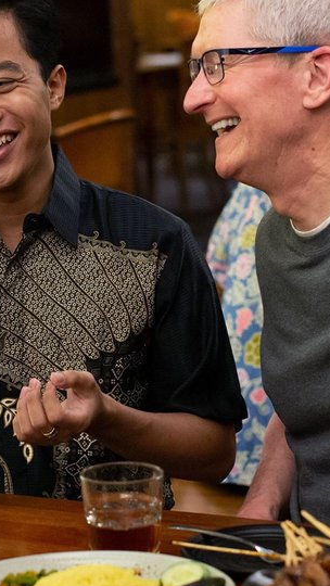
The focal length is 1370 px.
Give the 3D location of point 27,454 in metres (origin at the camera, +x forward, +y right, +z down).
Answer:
(2.11, -0.21, 0.25)

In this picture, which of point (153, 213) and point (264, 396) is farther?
point (264, 396)

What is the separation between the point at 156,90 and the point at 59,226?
756 centimetres

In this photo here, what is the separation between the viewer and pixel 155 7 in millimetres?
12498

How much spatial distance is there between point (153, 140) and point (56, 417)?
7891 mm

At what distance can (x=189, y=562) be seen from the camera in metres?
1.46

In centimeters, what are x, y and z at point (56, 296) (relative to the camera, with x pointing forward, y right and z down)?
(217, -17, 1)

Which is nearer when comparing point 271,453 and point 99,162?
point 271,453

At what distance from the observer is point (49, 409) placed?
1.69 m

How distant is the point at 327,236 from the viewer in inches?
78.9

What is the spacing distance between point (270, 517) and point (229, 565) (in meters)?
0.59

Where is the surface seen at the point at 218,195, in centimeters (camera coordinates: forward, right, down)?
(982, 38, -70)

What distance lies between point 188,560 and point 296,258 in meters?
0.69

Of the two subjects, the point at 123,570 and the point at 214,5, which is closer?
the point at 123,570

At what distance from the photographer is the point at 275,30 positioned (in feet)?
6.47

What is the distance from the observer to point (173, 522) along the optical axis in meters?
1.73

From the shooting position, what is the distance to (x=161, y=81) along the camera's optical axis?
949 centimetres

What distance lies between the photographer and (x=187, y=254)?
7.25 feet

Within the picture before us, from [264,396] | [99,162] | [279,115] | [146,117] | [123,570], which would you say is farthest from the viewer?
[146,117]

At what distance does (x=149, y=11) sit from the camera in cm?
1246

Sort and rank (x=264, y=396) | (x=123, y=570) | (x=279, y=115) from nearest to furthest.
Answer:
(x=123, y=570)
(x=279, y=115)
(x=264, y=396)

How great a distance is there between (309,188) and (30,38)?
1.72 feet

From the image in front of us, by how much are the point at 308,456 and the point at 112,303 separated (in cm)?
39
